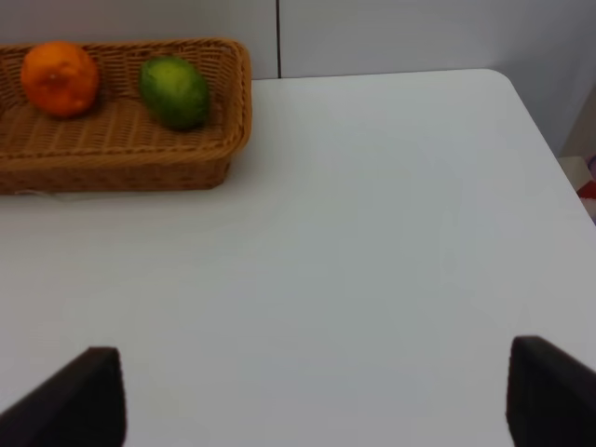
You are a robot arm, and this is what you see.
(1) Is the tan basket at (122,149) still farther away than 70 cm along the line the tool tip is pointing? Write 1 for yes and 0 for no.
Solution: 0
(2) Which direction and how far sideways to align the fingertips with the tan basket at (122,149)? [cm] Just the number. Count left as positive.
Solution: 15.1
